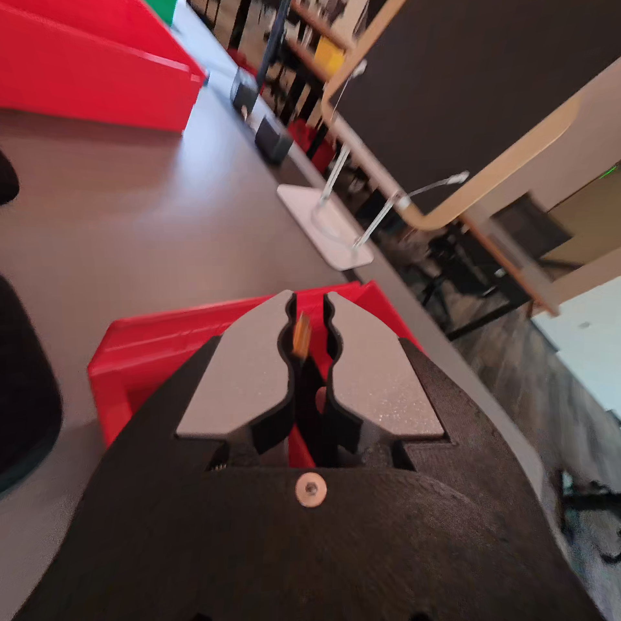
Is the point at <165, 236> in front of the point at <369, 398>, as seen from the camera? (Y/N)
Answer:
N.
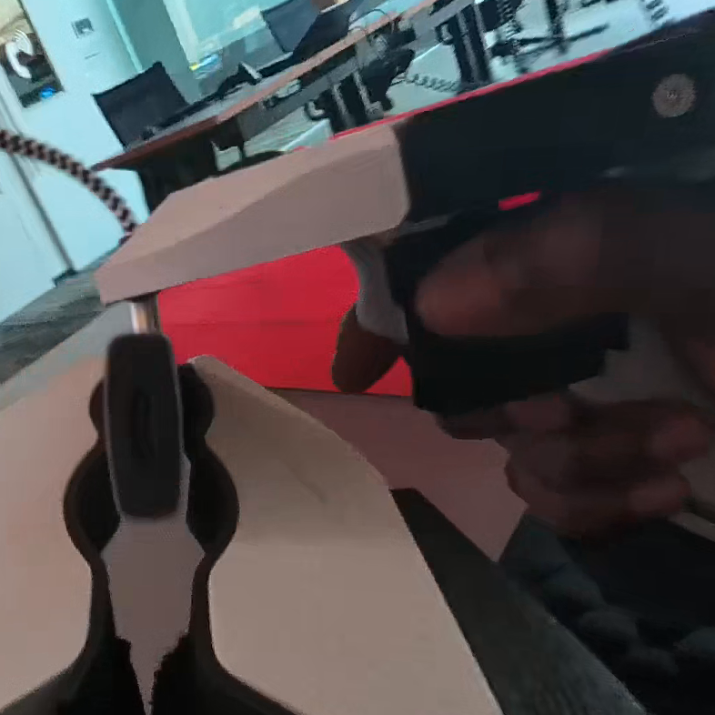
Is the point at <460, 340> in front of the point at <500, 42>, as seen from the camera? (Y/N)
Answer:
Y.
